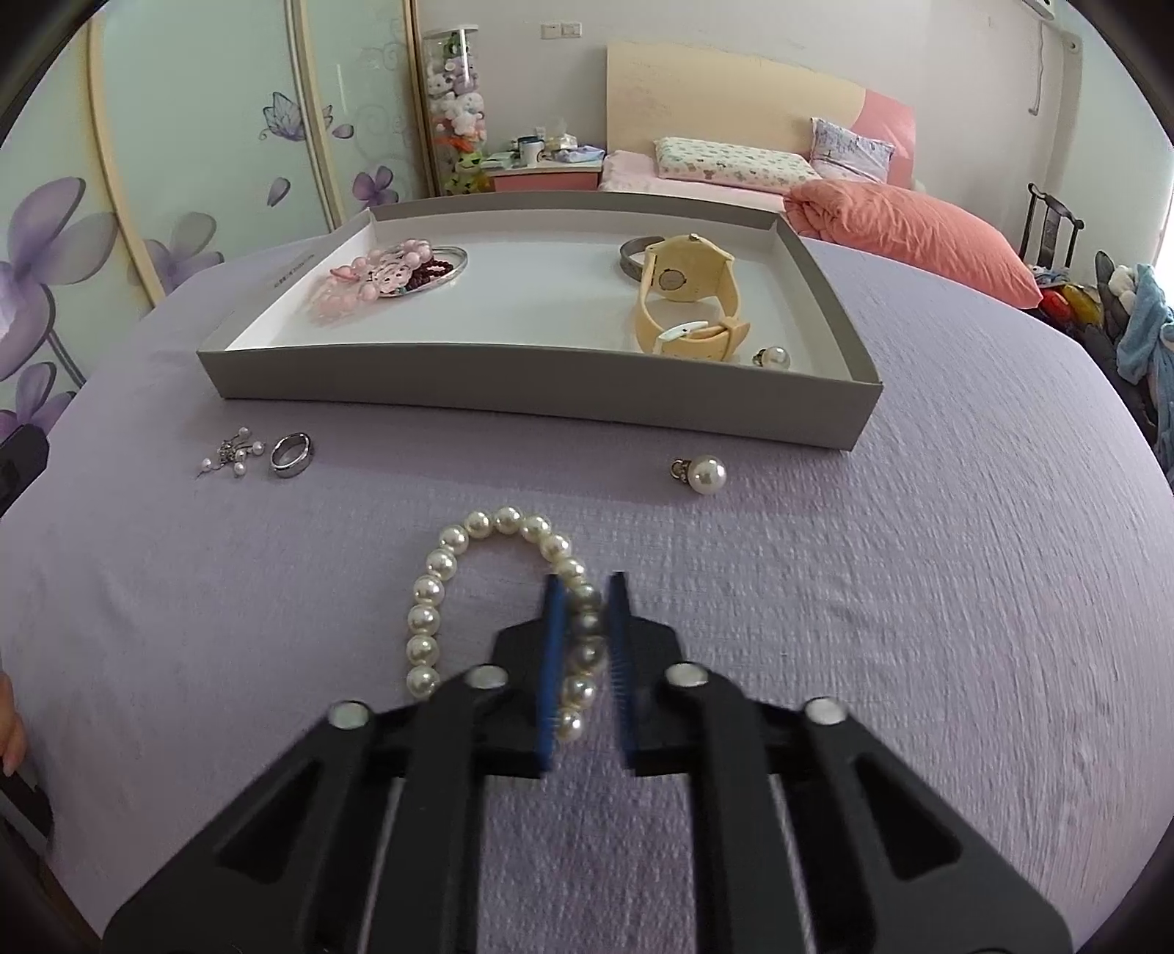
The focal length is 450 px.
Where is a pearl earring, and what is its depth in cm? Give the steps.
Position in the image: (703, 475)
Edges: (675, 479), (726, 472)
Span in the image = sqrt((726 - 675)**2 + (479 - 472)**2) = 51 px
Physical span ~ 1.8 cm
Distance = focal length * physical span / span in the image = 450 * 1.8 / 51 = 15.9 cm
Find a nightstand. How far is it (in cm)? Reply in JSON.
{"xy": [548, 177], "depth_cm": 153.9}
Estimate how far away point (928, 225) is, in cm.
72.8
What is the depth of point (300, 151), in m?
0.945
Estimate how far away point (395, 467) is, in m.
0.161
